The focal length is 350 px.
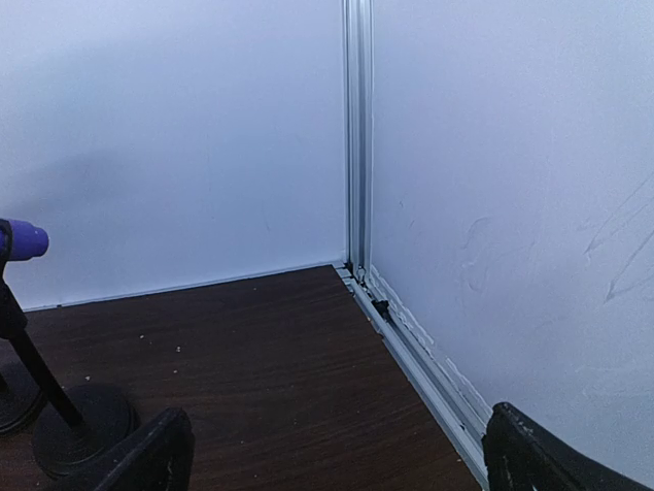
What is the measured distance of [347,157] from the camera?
0.497 metres

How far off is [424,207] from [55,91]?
50.3 cm

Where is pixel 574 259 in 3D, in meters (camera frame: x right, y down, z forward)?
(0.163, 0.010, 0.192)

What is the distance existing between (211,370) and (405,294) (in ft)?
0.855

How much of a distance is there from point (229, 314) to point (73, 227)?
272 millimetres

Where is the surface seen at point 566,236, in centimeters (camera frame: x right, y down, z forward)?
(16.0, -0.6, 19.6)

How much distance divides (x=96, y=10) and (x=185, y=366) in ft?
1.502

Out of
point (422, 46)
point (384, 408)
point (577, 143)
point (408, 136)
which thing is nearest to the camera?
point (577, 143)

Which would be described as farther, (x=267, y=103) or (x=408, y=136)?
(x=267, y=103)

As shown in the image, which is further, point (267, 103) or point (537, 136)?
point (267, 103)

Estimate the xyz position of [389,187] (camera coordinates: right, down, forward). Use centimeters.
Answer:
(8.2, -7.6, 44.8)

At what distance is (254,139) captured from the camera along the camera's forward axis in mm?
454

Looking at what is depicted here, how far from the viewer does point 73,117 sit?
0.363 m

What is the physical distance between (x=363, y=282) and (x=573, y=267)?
0.355 meters

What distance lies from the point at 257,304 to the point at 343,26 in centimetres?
39.5

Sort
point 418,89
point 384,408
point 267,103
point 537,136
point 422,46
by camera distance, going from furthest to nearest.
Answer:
point 267,103 → point 418,89 → point 422,46 → point 384,408 → point 537,136

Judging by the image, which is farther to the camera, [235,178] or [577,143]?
[235,178]

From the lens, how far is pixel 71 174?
1.282 ft

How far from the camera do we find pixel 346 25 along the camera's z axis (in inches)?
16.53

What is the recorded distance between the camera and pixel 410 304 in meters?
0.439

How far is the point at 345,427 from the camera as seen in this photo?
267 mm

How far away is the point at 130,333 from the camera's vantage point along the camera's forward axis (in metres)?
0.375

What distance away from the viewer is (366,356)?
34.7cm
